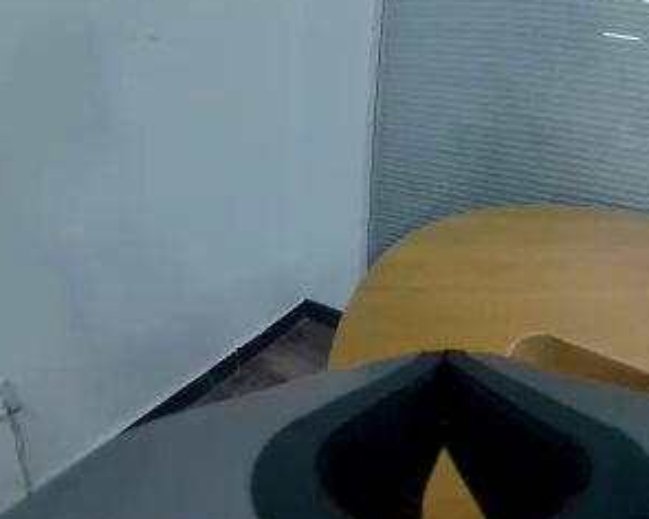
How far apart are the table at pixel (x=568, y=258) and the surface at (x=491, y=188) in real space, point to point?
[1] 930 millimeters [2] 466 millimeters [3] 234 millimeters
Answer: [2] 466 millimeters
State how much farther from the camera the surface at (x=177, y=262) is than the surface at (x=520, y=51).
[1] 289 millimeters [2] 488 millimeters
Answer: [1] 289 millimeters
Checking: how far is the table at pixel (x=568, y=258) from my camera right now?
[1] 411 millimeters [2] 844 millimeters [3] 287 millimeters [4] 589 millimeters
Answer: [1] 411 millimeters
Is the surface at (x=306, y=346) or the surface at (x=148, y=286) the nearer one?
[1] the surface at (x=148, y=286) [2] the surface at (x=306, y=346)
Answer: [1] the surface at (x=148, y=286)
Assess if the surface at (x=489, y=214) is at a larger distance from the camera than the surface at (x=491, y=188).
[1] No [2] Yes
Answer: [1] No
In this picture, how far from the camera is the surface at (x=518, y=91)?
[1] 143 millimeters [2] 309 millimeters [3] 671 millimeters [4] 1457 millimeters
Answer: [3] 671 millimeters
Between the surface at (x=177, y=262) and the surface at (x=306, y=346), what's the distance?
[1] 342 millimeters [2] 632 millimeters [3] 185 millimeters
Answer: [2] 632 millimeters
